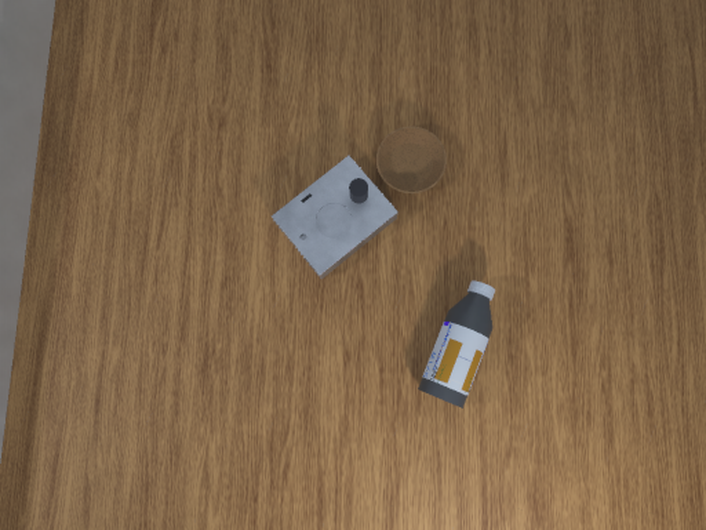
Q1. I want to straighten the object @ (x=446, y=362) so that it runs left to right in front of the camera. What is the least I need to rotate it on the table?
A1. Approx. 67°

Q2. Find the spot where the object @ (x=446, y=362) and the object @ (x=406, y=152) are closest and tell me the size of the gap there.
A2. Approx. 12 cm

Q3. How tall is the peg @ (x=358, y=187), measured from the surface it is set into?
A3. Approx. 3 cm

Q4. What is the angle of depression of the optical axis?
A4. Approx. 80°

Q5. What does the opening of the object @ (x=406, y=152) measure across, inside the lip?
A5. Approx. 8 cm

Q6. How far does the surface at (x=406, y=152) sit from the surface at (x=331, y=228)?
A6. Approx. 14 cm

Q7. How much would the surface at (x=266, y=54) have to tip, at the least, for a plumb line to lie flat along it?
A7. Approx. 90°

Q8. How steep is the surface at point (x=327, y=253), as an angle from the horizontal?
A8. Approx. 0°

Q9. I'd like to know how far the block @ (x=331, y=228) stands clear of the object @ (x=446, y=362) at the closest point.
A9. Approx. 12 cm

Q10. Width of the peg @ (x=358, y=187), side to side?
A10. Approx. 2 cm

